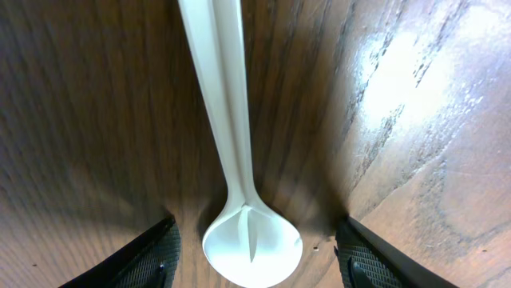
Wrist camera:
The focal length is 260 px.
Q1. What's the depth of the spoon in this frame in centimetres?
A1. 9.8

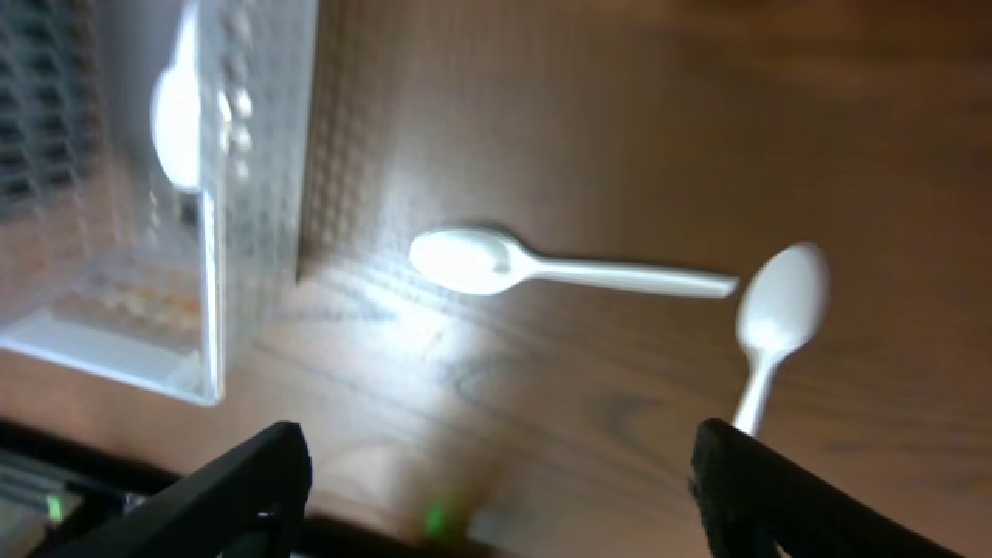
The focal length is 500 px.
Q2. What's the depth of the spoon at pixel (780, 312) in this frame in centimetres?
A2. 26.0

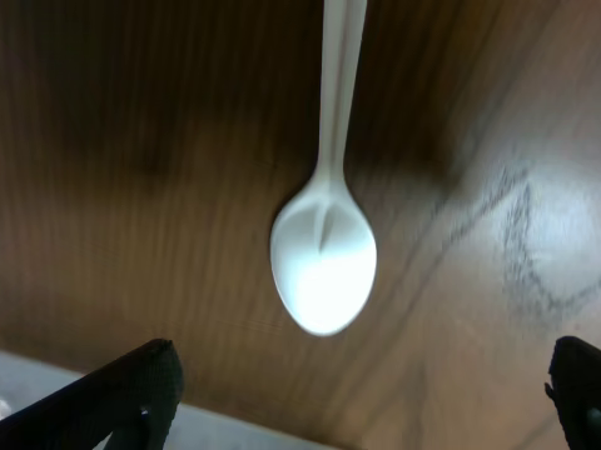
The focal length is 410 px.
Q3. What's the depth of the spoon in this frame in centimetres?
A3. 14.4

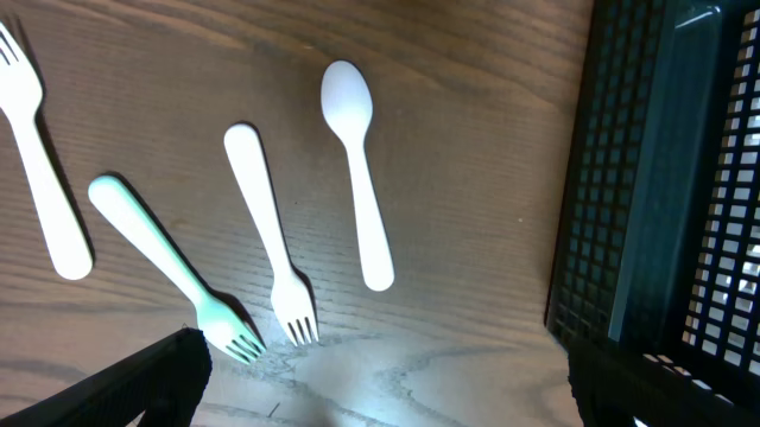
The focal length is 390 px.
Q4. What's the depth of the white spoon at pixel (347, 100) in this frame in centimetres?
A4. 25.9

